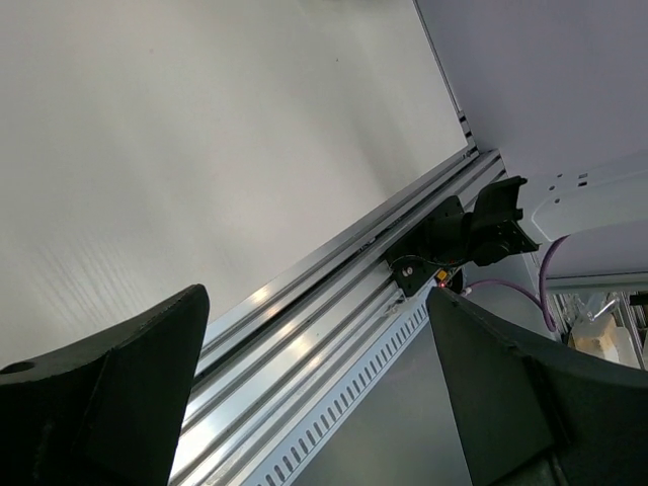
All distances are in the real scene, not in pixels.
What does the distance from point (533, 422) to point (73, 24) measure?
0.388 metres

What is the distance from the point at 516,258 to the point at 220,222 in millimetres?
597

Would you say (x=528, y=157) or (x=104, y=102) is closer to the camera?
(x=104, y=102)

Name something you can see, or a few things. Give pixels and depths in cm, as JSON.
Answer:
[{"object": "ribbed aluminium base rail", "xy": [303, 333], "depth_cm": 40.4}]

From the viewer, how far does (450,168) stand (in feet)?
2.155

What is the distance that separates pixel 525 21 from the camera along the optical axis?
0.628 meters

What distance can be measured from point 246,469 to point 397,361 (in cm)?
22.1

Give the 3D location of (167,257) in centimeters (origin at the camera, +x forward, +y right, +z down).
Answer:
(32.7, -13.1, 0.9)

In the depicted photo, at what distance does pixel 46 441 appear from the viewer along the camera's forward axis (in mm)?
63

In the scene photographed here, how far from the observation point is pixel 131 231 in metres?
0.311

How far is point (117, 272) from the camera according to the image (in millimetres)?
301

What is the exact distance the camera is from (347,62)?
51.0 centimetres

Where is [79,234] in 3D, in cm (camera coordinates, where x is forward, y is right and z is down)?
(28.7, -18.1, -0.9)

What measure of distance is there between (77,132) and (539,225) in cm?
43.2

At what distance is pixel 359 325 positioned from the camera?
1.495 ft

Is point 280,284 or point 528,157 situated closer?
point 280,284

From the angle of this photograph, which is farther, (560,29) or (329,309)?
(560,29)

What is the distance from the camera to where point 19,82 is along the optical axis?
27.6cm
